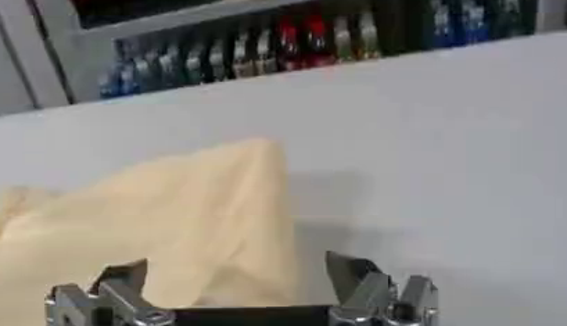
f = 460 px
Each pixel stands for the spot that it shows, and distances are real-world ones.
Can you measure the point at <125, 147> to the point at <112, 246>?
Approximately 0.17 m.
Can you measure the point at <268, 46> to the point at <29, 64>?
Approximately 1.29 m.
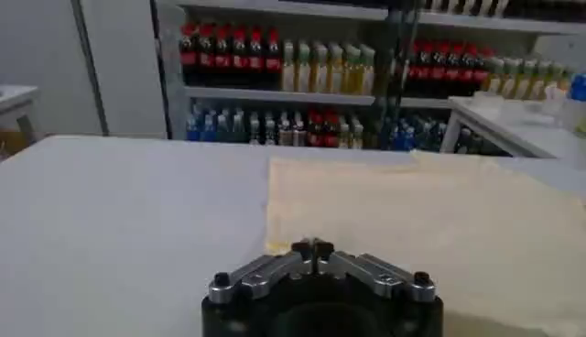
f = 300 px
Can you measure the clothes seen at <430, 220> to the point at <86, 303>?
Approximately 0.46 m.
Can you measure the point at <499, 67> to the point at <78, 83>?
Approximately 2.31 m.
